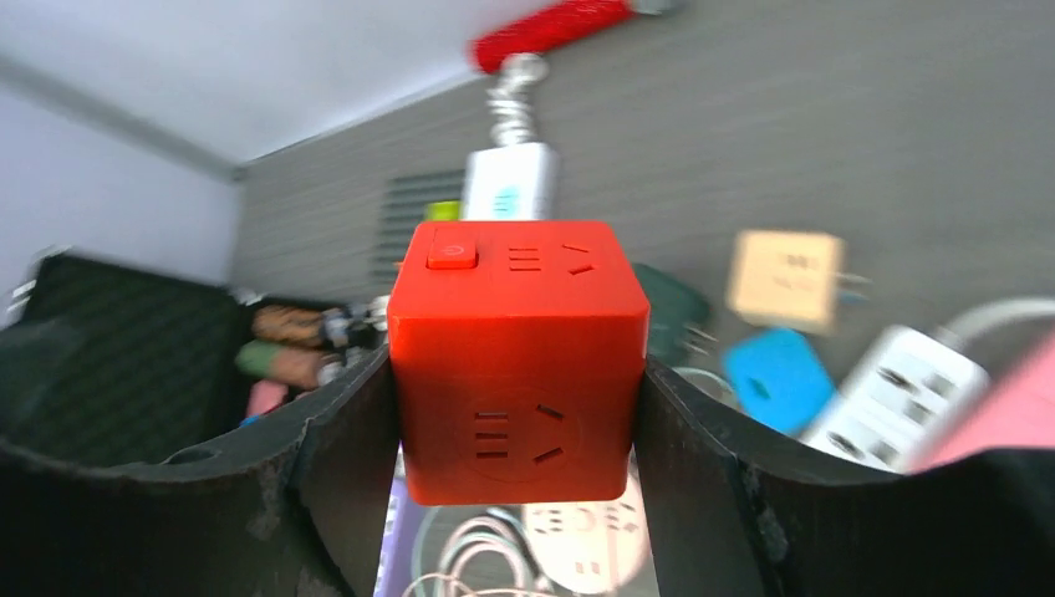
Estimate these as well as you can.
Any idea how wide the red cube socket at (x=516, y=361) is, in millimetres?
Around 58 mm, I'd say.
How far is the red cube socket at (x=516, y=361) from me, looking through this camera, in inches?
The depth is 5 in.
